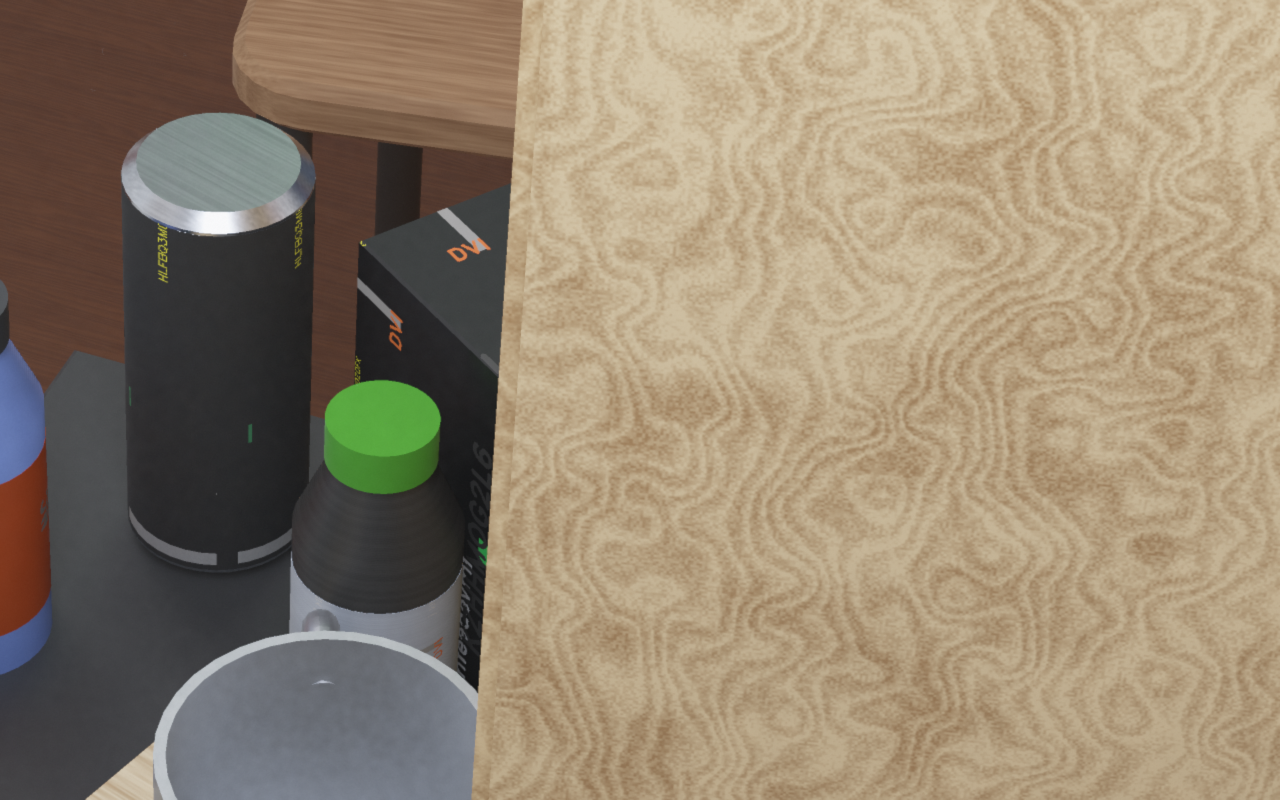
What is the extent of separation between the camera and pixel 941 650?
0.688 m

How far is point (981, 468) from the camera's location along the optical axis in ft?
2.163

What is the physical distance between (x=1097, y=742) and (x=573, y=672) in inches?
3.83

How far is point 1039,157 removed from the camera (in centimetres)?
61.5

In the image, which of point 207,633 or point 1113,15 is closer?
point 1113,15

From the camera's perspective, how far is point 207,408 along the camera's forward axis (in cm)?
106.7

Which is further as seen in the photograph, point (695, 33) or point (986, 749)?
point (986, 749)

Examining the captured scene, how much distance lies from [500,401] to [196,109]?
1946 millimetres

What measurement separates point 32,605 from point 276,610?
0.242ft

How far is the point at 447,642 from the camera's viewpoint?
3.370 ft

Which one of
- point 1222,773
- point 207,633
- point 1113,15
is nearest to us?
point 1113,15

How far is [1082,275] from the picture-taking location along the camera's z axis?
0.630 m

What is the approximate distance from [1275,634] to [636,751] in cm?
12.1

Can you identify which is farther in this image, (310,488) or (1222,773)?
(310,488)

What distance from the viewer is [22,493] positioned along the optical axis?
1.040 meters

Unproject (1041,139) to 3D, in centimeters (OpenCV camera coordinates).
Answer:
(6.5, -4.2, 61.3)

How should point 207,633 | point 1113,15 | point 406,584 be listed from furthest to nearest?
point 207,633, point 406,584, point 1113,15

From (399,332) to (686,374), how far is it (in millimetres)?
380

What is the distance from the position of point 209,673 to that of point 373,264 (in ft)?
0.440

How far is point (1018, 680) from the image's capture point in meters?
0.692

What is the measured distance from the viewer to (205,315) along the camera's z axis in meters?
1.045

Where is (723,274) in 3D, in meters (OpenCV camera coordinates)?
(0.014, -0.021, 0.635)

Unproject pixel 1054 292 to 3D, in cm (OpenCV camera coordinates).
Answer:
(6.9, -1.8, 63.3)
